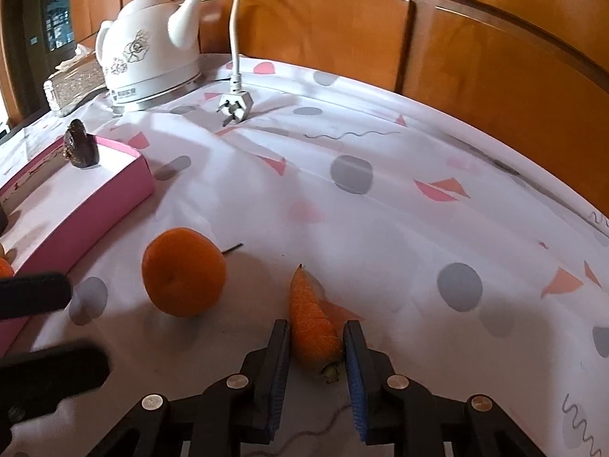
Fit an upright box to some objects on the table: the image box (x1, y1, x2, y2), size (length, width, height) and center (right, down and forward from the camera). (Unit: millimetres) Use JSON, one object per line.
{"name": "orange fruit", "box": [141, 228, 226, 317], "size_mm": [35, 29, 36], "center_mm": [-52, 22, 117]}

